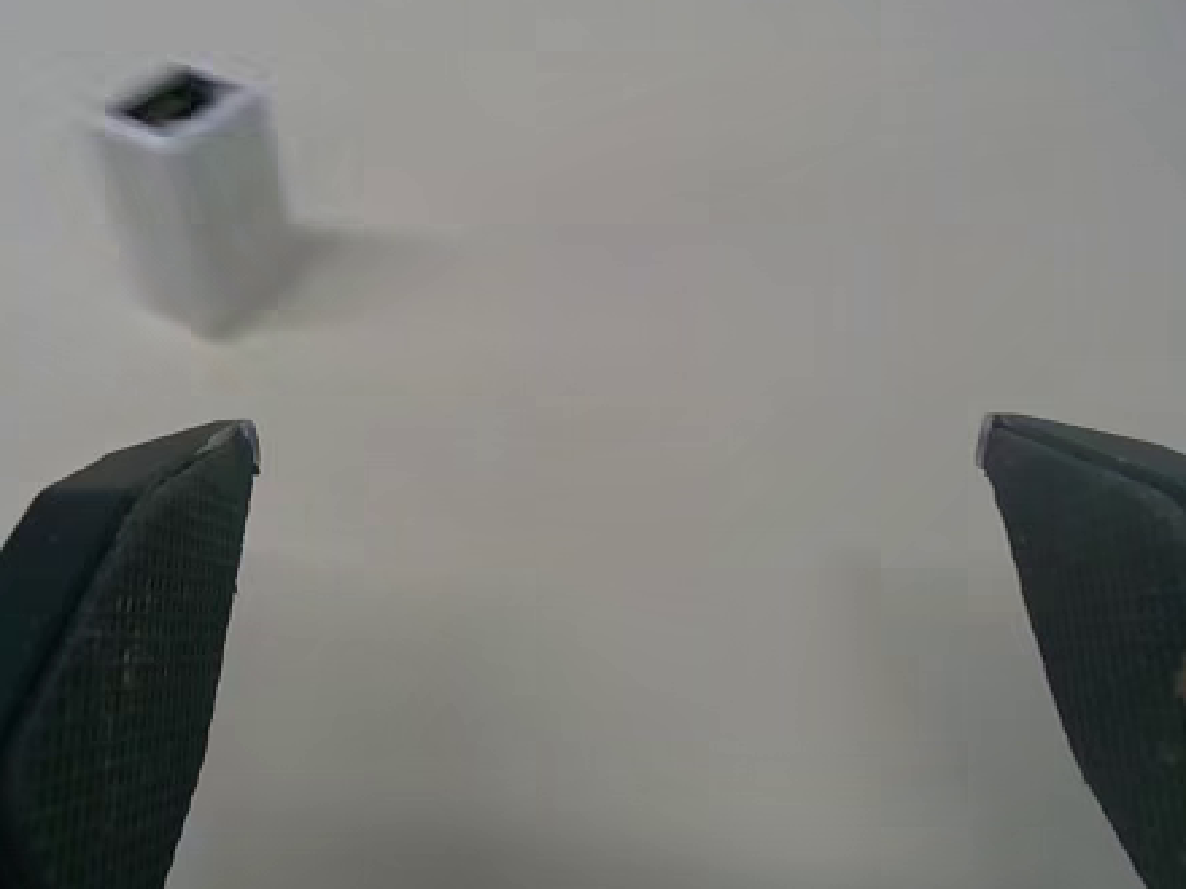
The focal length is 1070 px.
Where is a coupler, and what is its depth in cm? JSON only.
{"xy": [195, 189], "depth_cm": 13.9}
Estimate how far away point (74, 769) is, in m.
0.063
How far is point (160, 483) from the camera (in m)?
0.079
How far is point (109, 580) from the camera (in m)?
0.068
